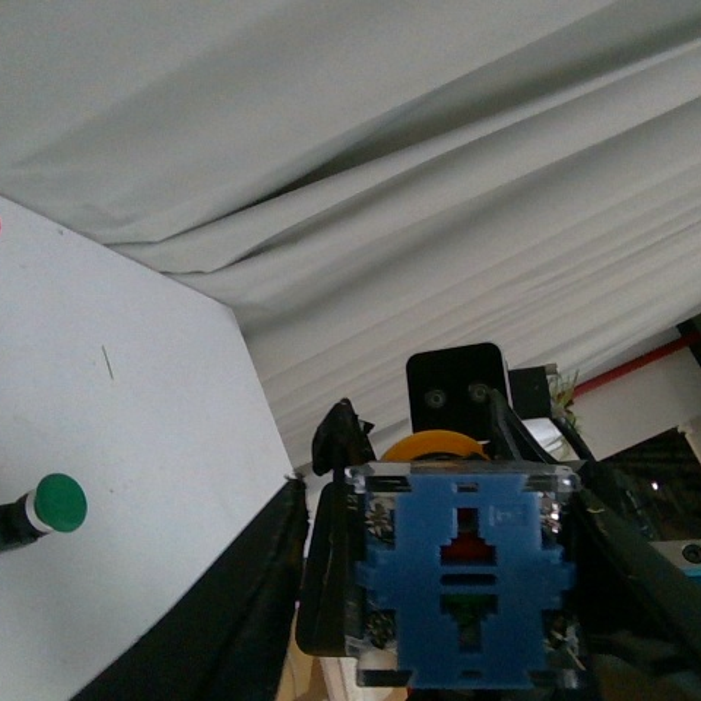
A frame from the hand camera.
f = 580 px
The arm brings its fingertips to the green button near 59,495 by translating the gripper 20 cm to the left, 18 cm down and 19 cm forward.
